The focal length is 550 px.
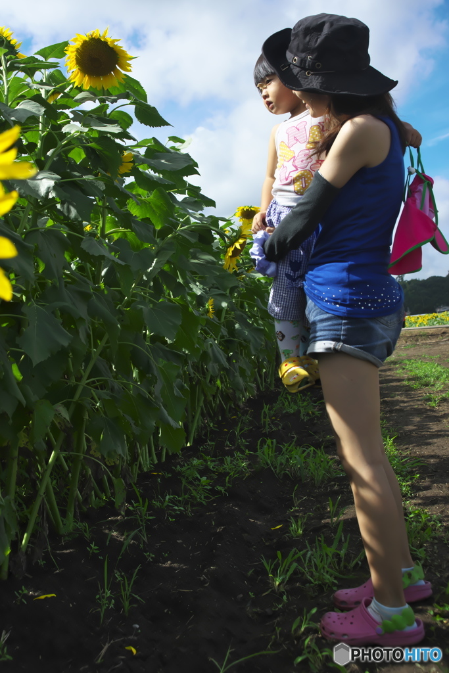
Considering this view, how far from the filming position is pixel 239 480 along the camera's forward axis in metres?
2.84

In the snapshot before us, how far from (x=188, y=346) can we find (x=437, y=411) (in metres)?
2.58

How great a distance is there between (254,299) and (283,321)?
2.25 meters

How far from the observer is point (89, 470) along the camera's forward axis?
2088 millimetres

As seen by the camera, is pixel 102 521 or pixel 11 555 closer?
pixel 11 555

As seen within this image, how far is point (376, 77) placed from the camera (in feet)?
4.82

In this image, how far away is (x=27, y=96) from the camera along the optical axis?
74.7 inches

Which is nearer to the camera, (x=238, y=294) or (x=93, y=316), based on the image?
(x=93, y=316)

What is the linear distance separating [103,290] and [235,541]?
1124 millimetres

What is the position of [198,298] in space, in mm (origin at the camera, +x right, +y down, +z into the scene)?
(-143, -206, 2994)

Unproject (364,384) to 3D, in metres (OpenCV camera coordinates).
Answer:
(0.37, 0.13, 1.45)

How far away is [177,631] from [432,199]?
1.50m

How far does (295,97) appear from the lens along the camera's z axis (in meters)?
2.01

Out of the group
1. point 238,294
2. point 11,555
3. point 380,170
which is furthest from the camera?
point 238,294

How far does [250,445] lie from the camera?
358 cm

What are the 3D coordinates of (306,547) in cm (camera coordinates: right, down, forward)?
(32, 83, 215)

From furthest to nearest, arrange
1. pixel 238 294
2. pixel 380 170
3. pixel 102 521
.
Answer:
pixel 238 294, pixel 102 521, pixel 380 170

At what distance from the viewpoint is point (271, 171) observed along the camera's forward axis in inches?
84.1

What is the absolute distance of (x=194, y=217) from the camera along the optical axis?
6.97ft

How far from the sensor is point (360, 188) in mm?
1446

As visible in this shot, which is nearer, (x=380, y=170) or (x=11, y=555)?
(x=380, y=170)

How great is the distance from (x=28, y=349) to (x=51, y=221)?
84cm

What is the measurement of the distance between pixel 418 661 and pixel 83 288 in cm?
142
